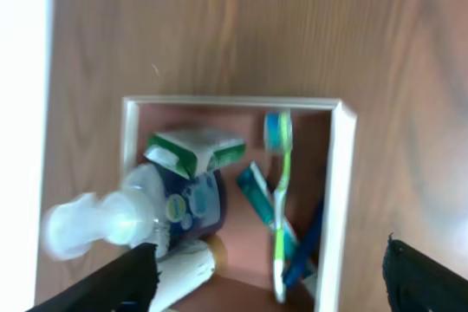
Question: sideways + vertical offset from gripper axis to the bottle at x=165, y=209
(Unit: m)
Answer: left: 0.082 meters; down: 0.069 meters

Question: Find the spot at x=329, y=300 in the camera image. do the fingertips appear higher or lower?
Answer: higher

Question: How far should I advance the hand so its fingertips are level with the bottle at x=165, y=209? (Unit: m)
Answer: 0.118 meters

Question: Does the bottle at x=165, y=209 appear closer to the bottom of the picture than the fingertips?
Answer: no

